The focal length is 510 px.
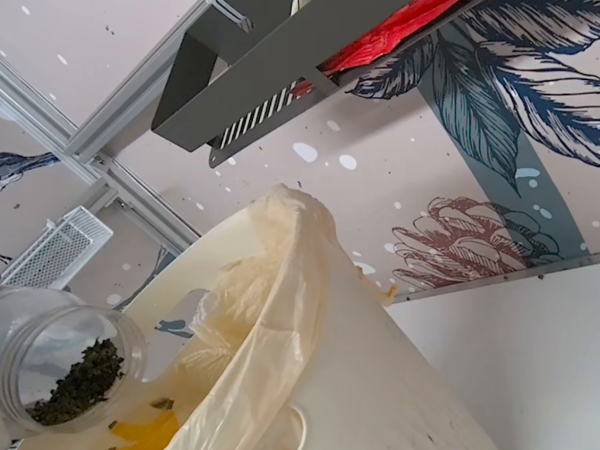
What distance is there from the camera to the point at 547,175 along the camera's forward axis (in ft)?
1.71

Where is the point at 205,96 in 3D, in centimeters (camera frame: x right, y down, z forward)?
(-6.6, -9.3, 44.6)

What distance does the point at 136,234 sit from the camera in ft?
3.13

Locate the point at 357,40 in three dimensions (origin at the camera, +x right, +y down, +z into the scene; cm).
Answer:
(4.2, -11.5, 35.4)

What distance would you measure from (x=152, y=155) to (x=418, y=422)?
2.189ft

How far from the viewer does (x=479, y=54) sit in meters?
0.48

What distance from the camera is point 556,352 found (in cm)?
46.7

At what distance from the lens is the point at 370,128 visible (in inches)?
24.38

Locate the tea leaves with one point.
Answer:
[75,389]

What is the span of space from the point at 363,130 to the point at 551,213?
0.24 metres

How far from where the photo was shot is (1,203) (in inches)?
34.00

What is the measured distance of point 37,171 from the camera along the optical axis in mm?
897

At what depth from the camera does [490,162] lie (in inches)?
21.81

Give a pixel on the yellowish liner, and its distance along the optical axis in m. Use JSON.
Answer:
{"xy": [258, 327], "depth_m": 0.254}

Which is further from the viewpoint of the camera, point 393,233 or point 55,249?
point 55,249

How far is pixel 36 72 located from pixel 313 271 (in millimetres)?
704

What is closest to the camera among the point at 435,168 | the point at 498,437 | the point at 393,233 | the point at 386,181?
the point at 498,437

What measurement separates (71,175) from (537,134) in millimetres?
714
